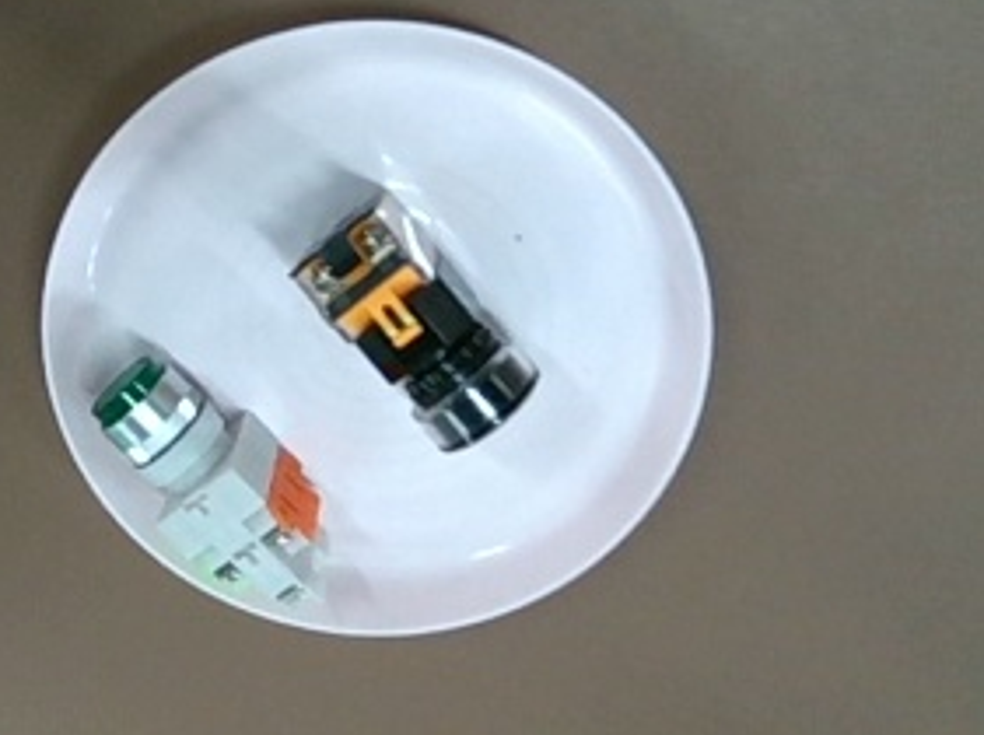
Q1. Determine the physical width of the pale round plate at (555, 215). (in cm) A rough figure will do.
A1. Roughly 19 centimetres.

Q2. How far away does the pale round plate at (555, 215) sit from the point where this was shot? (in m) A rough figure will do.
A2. Its depth is about 0.37 metres.

